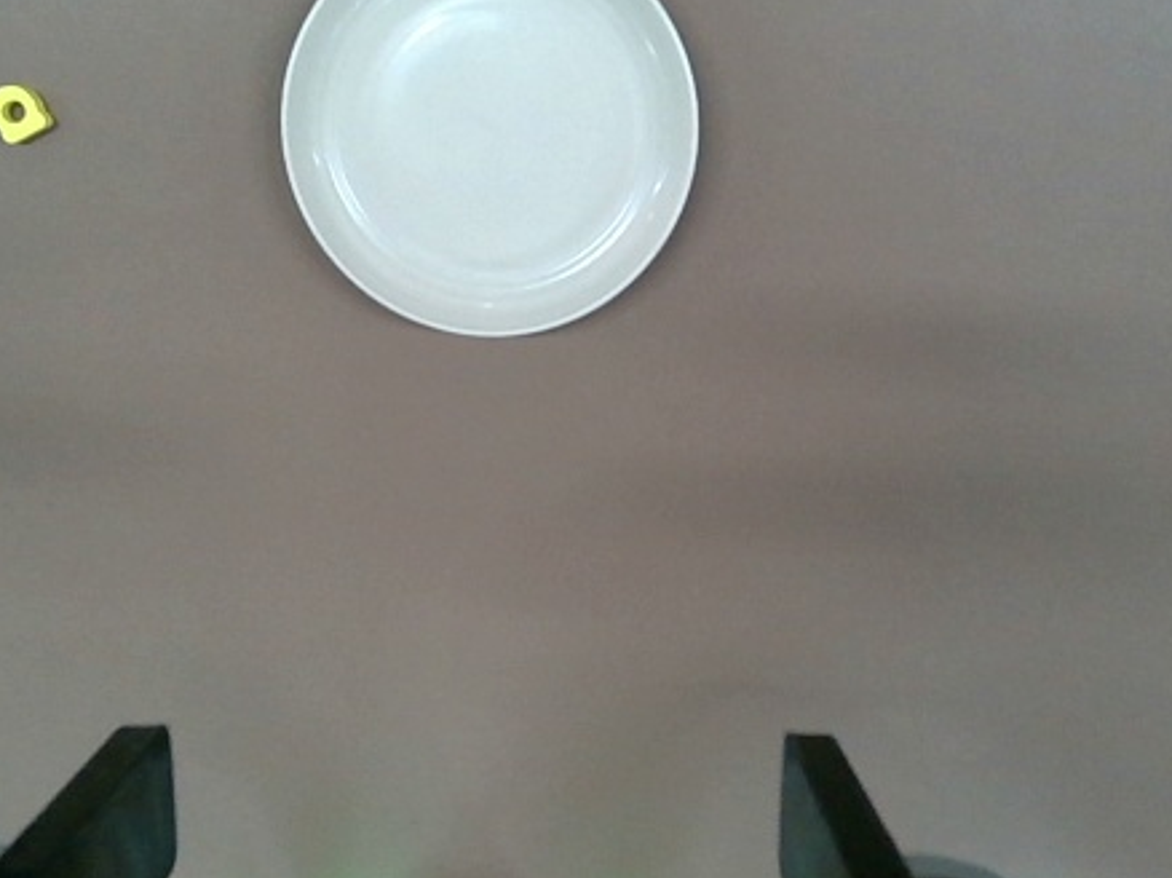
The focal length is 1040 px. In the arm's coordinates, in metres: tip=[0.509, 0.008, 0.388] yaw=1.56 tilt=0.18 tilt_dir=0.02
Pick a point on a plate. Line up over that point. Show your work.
Plate: at (491, 92)
Where the gripper would land: (521, 280)
Gap right in the picture: about -0.013 m
Gap up in the picture: about 0.094 m
Picture right, in the arm's axes = (cos(yaw), sin(yaw)) = (cos(1.56), sin(1.56)) = (0.011, 1.000)
Picture up, in the arm's axes = (-sin(yaw), cos(yaw)) = (-1.000, 0.011)
Move = gap right * picture right + gap up * picture up = -0.013 * (0.011, 1.000) + 0.094 * (-1.000, 0.011) = (-0.094, -0.012) m
New position = tip + move = (0.509, 0.008) + (-0.094, -0.012) = (0.415, -0.004) m
Distance to move = sqrt((-0.094)^2 + (-0.012)^2) = 0.095 m
Lined up before the move (within 0.02 m)? 0.095 >= 0.02, so no
